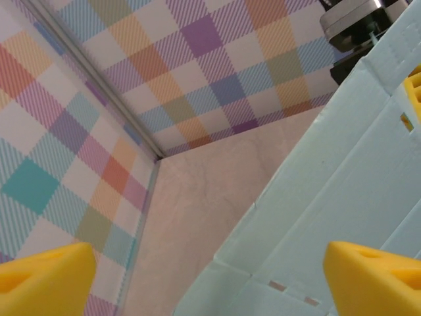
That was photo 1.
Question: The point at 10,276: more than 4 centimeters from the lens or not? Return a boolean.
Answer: true

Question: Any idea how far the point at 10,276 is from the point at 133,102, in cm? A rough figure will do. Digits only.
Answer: 83

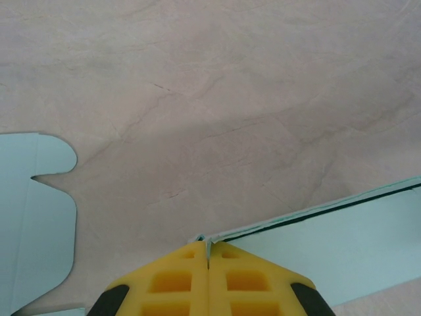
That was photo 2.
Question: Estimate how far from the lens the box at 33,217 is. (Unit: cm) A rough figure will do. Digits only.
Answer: 21

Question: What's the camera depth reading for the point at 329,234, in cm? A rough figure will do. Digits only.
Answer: 11

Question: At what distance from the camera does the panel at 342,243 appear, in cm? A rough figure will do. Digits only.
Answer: 11

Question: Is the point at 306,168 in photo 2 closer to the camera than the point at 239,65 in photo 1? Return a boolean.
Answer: true

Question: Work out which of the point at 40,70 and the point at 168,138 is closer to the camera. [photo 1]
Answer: point at 40,70

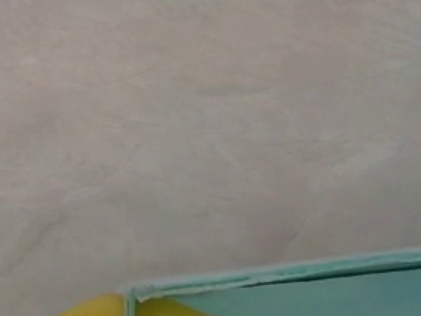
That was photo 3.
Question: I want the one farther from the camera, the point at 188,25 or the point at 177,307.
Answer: point at 188,25

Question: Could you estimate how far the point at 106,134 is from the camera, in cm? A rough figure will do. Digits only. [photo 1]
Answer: 77

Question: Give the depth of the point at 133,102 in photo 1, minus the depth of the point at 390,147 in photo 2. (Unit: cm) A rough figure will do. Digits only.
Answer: 59

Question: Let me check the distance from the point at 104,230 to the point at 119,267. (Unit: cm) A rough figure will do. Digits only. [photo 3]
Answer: 2

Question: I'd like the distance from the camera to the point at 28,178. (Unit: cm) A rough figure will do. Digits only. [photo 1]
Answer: 52

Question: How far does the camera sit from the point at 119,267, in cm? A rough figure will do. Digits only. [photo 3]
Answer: 24

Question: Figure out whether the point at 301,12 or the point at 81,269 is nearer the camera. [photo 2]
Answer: point at 81,269

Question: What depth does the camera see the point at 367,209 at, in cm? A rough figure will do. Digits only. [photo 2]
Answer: 11

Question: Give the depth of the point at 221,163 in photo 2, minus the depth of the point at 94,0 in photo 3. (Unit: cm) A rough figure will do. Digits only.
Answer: -17

